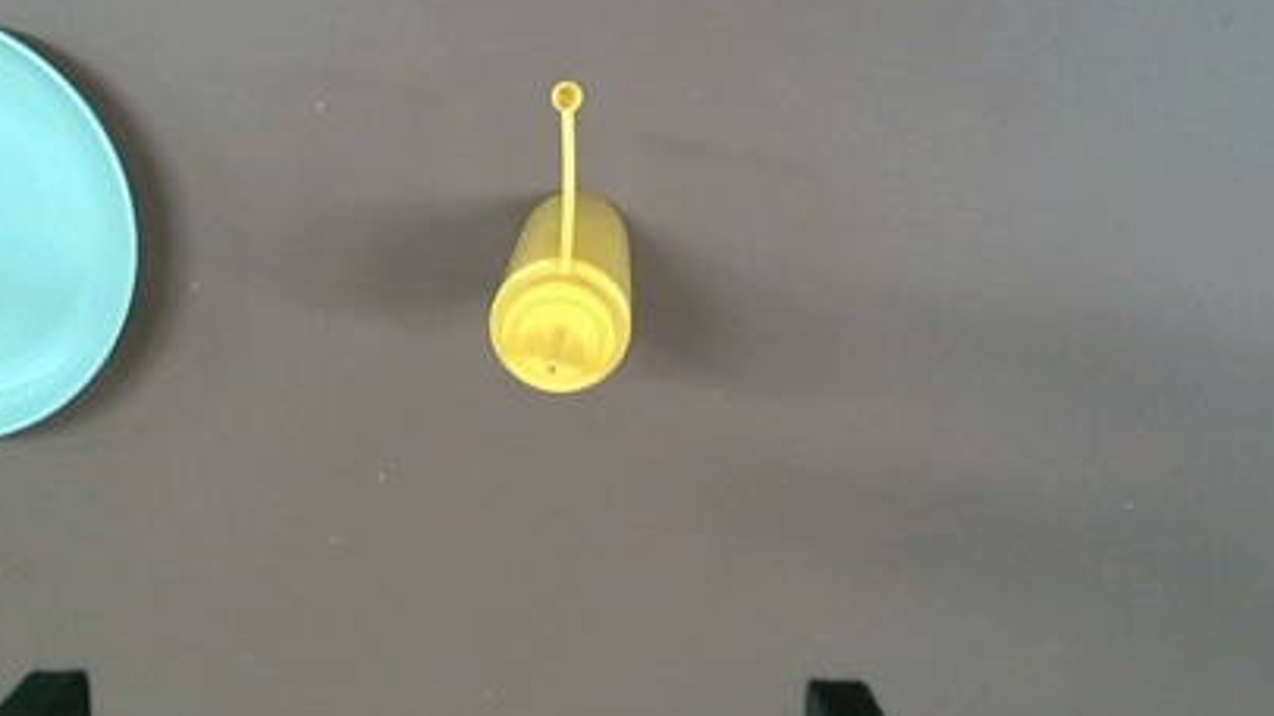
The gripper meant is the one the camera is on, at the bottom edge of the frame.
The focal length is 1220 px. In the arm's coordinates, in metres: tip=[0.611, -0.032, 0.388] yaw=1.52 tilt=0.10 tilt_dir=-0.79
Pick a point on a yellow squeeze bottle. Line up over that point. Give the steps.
Yellow squeeze bottle: at (563, 318)
Spot straight below the gripper: (545, 309)
Gap right in the image ≈ 0.005 m
Gap up in the image ≈ -0.004 m
Image right, in the arm's axes = (cos(yaw), sin(yaw)) = (cos(1.52), sin(1.52)) = (0.051, 0.999)
Image up, in the arm's axes = (-sin(yaw), cos(yaw)) = (-0.999, 0.051)
Move = gap right · image right + gap up · image up = 0.005 · (0.051, 0.999) + (-0.004) · (-0.999, 0.051) = (0.004, 0.005) m
Target = tip + move = (0.611, -0.032) + (0.004, 0.005) = (0.615, -0.027) m
Length of the move = √(0.004² + 0.005²) = 0.006 m
Lined up before the move (within 0.02 m)? 0.006 < 0.02, so yes
